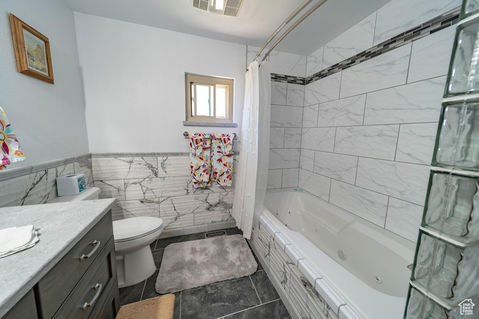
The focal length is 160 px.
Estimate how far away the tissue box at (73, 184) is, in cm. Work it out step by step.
Endpoints: (56, 184), (86, 184)
Actual size ≈ 22.1 cm
Size in the image = 86 - 56 = 30 px
Depth = focal length · actual size / size in the image = 160 · 22.1 / 30 = 117.9 cm
